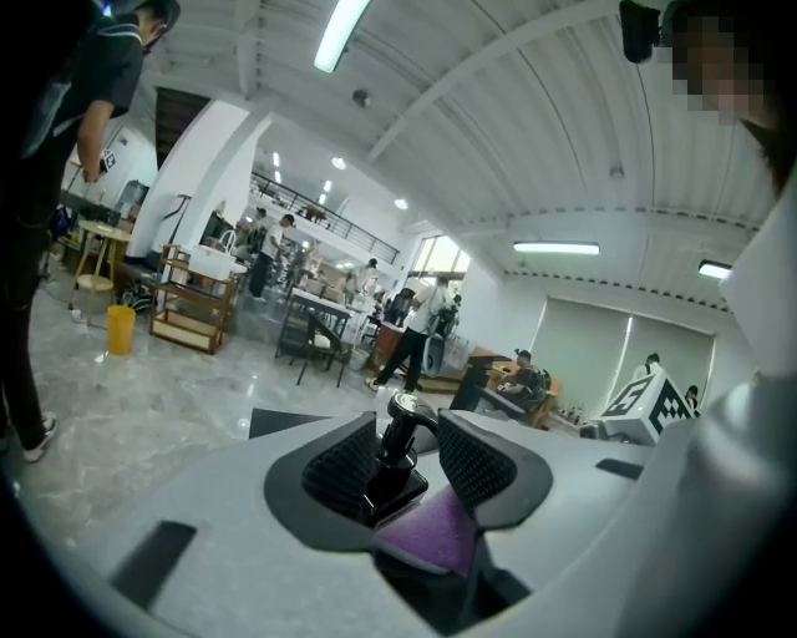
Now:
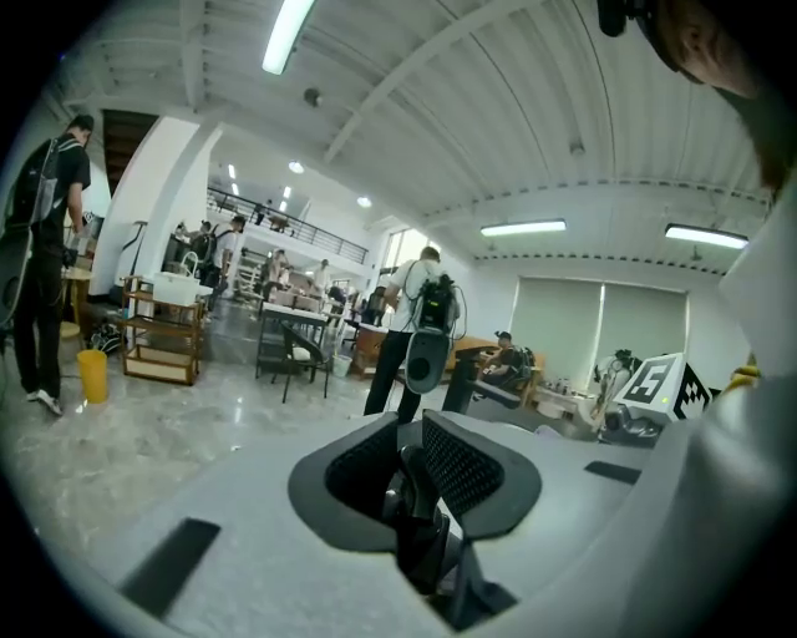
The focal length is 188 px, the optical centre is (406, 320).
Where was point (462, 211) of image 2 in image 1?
[497, 223]
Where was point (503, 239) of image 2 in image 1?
[535, 257]
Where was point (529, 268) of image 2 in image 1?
[558, 289]
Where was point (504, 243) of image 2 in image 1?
[536, 261]
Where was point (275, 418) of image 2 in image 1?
[287, 397]
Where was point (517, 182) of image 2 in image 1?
[554, 201]
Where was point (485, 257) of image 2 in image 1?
[514, 272]
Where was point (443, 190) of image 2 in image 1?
[480, 200]
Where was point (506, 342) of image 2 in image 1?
[525, 361]
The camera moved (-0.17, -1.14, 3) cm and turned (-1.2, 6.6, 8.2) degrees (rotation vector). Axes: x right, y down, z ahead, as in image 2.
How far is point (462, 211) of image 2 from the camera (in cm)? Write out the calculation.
Match in image 1: (497, 223)
Lens distortion: too large to triangulate
Estimated depth ≈ 261.4 cm
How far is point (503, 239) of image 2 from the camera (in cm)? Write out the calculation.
Match in image 1: (535, 257)
Lens distortion: too large to triangulate
Estimated depth ≈ 324.3 cm
